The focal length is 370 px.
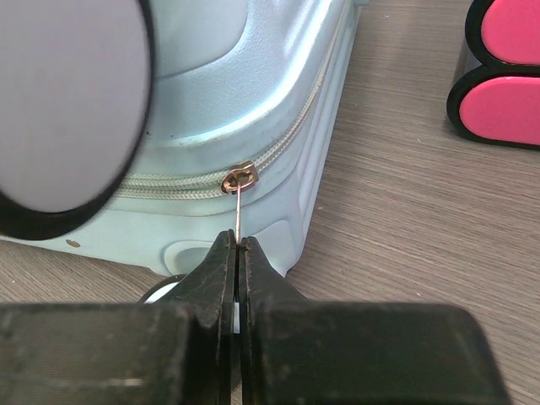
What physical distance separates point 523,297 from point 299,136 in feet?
0.527

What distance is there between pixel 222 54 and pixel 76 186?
0.060m

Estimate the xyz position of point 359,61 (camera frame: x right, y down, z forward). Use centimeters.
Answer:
(9.2, -14.7, 38.5)

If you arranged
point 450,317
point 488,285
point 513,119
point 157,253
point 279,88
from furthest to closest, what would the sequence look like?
point 513,119, point 488,285, point 157,253, point 279,88, point 450,317

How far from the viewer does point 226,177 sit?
0.133m

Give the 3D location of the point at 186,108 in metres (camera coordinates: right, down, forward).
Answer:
(-0.028, -0.031, 0.118)

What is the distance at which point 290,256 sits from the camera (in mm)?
219

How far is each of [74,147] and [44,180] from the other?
0.43 inches

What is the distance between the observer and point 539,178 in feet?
0.844

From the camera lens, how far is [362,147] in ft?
1.000

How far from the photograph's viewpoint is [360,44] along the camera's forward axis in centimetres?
40.5

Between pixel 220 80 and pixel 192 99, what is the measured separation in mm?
11

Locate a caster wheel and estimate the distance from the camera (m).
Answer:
(46, 101), 0.077 m

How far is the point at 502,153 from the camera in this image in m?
0.277

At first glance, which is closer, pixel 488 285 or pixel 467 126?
pixel 488 285

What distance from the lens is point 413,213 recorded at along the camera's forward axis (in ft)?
0.841

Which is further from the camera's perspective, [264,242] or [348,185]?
[348,185]

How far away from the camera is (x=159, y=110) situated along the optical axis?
0.118m
